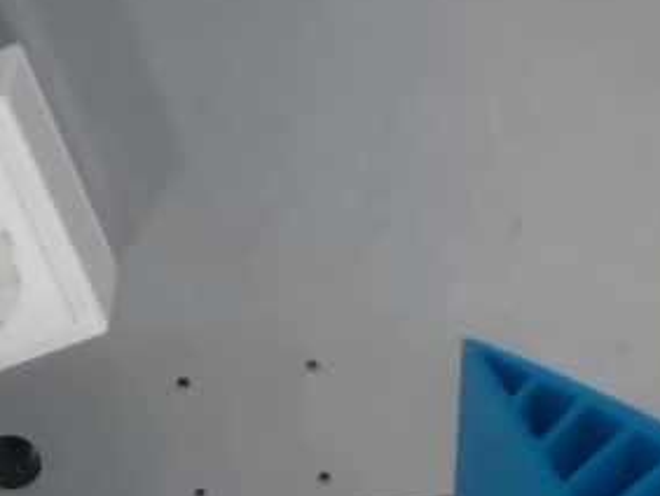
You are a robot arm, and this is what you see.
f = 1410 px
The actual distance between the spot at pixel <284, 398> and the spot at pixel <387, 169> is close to 71 mm.
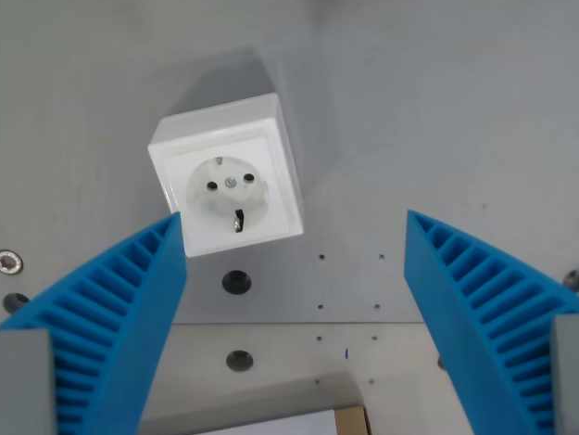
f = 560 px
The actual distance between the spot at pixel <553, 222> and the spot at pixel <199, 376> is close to 244 mm.
